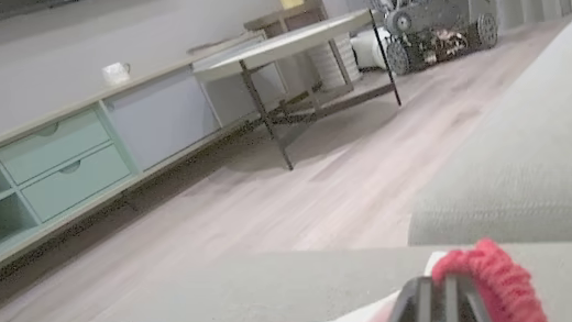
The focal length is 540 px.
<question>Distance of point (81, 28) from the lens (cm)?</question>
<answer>279 cm</answer>
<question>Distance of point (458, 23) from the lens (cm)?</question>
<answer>330 cm</answer>
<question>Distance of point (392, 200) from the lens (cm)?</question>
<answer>158 cm</answer>
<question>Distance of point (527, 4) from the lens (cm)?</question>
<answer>348 cm</answer>
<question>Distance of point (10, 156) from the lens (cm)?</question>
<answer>221 cm</answer>
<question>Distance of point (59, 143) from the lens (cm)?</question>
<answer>232 cm</answer>
